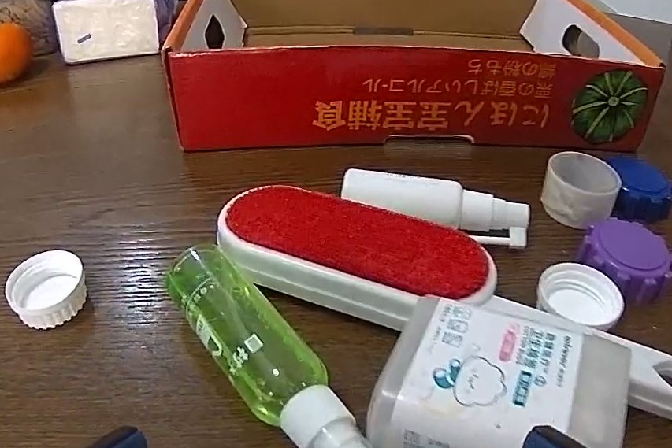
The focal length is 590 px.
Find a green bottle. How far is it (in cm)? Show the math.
Pixel: (271, 367)
Endpoints: (245, 401), (311, 351)
Size in the image = √((311 − 245)² + (401 − 351)²) = 83 px
Actual size ≈ 3.0 cm
Distance = focal length × actual size ÷ size in the image = 590 × 3.0 ÷ 83 = 21.3 cm
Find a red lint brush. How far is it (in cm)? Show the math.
Pixel: (359, 261)
Endpoints: (219, 218), (489, 298)
Size in the image = √((489 − 219)² + (298 − 218)²) = 282 px
Actual size ≈ 12.7 cm
Distance = focal length × actual size ÷ size in the image = 590 × 12.7 ÷ 282 = 26.6 cm
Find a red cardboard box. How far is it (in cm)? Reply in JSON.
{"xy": [289, 54], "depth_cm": 32.2}
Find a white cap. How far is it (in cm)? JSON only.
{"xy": [315, 420], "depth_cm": 19.6}
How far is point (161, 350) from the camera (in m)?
0.248
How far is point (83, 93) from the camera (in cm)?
44.5
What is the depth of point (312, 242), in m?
0.256
